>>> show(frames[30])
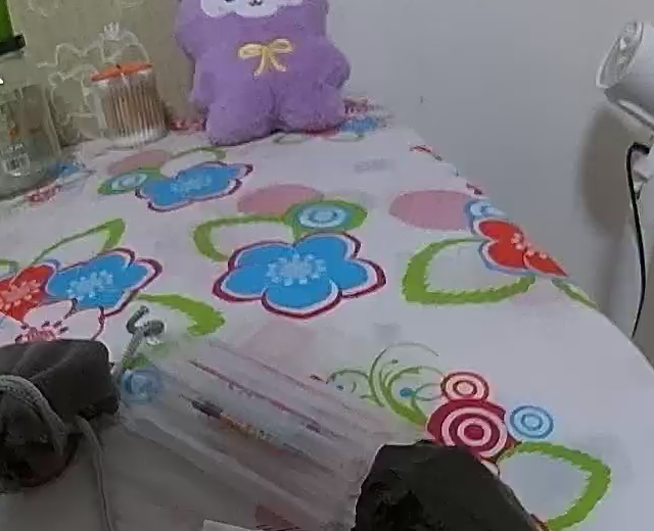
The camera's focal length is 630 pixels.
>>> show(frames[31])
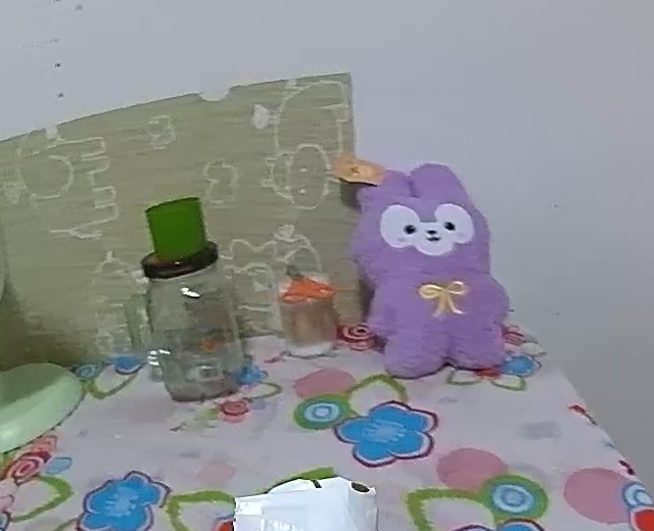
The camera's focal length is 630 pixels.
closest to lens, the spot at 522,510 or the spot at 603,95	The spot at 522,510
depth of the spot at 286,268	71.0 centimetres
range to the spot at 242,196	68.4 centimetres
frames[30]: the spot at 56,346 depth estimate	21.3 centimetres
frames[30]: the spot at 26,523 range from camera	18.0 centimetres
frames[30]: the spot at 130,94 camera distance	55.7 centimetres
